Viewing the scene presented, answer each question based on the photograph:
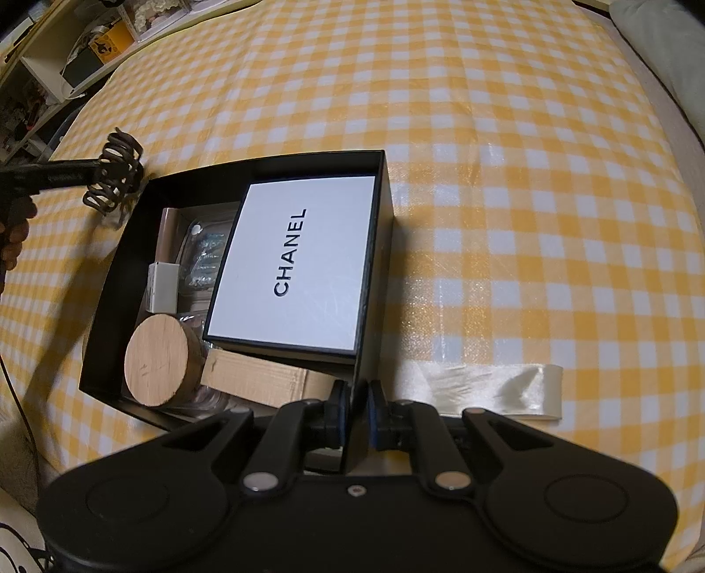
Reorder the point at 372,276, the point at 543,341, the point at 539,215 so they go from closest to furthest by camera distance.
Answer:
1. the point at 372,276
2. the point at 543,341
3. the point at 539,215

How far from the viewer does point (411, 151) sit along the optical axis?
249 mm

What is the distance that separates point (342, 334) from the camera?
164mm

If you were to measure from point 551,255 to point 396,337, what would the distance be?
126mm

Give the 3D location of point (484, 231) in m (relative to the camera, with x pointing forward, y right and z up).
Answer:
(0.219, 0.088, 0.053)

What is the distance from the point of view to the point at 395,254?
8.92 inches

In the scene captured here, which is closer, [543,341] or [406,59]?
[543,341]

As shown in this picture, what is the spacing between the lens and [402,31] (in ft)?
0.97

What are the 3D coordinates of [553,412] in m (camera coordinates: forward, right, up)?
(0.164, 0.114, -0.063)

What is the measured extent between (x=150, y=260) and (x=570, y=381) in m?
0.33

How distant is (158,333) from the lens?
0.667 feet

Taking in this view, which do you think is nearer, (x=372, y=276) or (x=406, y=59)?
(x=372, y=276)

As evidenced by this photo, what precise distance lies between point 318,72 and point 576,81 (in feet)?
0.97

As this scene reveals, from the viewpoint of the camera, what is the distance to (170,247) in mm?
230

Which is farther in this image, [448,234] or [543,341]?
[448,234]

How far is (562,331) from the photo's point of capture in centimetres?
18.8

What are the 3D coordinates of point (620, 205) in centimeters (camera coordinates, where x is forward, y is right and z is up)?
(20.3, 21.8, 8.5)

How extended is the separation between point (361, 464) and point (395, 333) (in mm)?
85

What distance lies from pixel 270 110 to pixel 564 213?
30.0 centimetres

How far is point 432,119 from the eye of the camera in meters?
0.25

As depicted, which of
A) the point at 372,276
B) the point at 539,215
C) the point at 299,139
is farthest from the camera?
the point at 299,139

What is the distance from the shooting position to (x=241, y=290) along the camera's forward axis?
184 mm

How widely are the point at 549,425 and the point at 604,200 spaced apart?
0.18 metres
